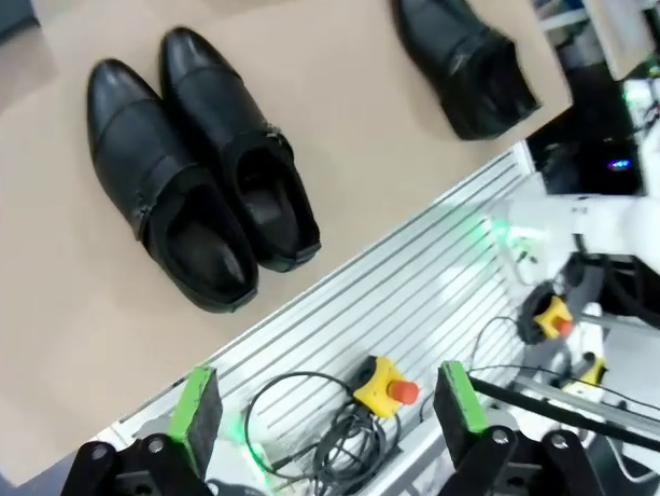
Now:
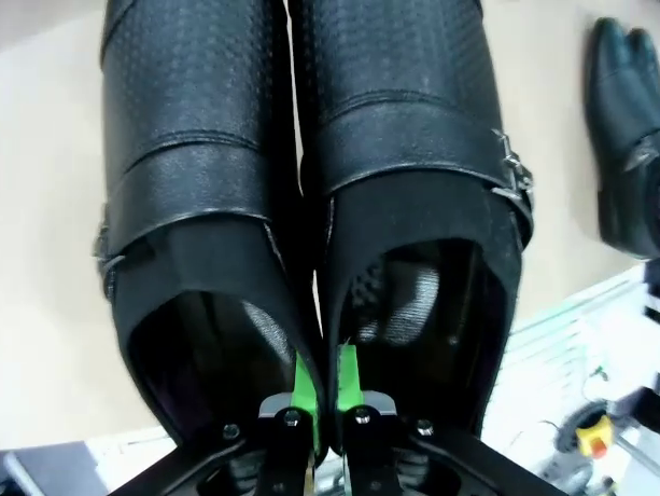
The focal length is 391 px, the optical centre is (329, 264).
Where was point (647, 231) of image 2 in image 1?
[488, 112]
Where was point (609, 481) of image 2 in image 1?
[591, 355]
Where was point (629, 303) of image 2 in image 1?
[528, 194]
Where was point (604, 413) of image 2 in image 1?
[552, 294]
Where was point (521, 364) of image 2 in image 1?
[451, 273]
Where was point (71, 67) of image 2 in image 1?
[30, 134]
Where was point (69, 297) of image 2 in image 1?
[69, 301]
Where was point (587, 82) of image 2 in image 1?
[401, 28]
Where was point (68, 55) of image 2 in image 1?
[25, 127]
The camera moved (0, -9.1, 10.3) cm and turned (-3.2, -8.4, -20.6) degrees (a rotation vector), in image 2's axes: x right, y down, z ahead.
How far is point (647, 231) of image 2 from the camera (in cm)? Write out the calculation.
Match in image 1: (488, 112)
Lens distortion: too large to triangulate
Estimated depth ≈ 31.2 cm
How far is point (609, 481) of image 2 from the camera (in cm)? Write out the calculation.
Match in image 1: (591, 355)
Lens distortion: too large to triangulate
Estimated depth ≈ 67.9 cm
